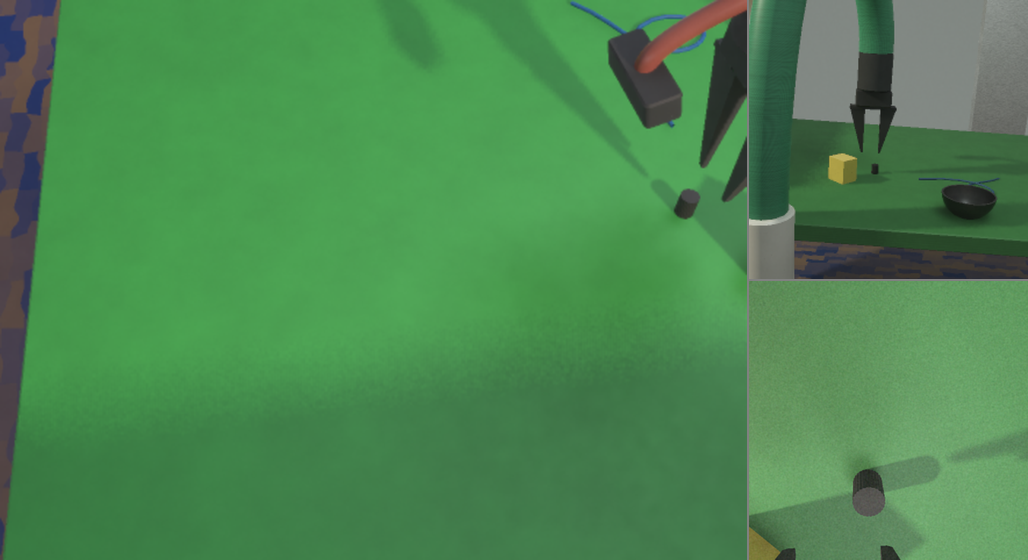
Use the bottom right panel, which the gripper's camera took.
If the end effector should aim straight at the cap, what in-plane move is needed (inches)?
0.5 inches to the right, 0.3 inches up
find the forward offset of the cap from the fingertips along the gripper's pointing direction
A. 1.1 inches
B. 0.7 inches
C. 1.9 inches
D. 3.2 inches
A
